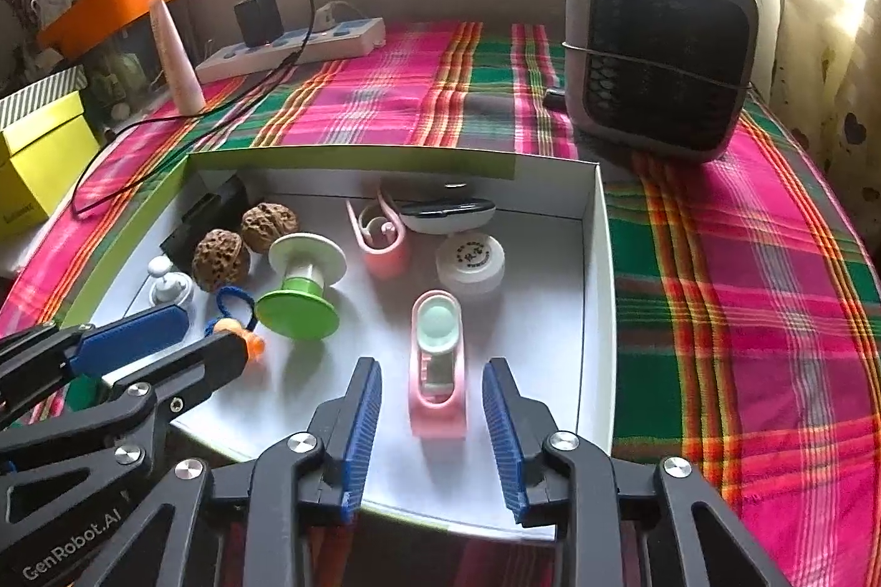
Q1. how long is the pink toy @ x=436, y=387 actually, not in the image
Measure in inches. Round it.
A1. About 2 in.

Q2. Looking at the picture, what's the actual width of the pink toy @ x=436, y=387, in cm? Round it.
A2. About 2 cm.

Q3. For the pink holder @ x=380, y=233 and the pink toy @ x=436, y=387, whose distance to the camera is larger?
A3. The pink holder.

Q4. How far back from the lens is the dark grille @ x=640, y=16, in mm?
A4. About 146 mm.

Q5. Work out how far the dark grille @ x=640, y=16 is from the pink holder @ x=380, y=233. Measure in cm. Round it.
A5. About 18 cm.

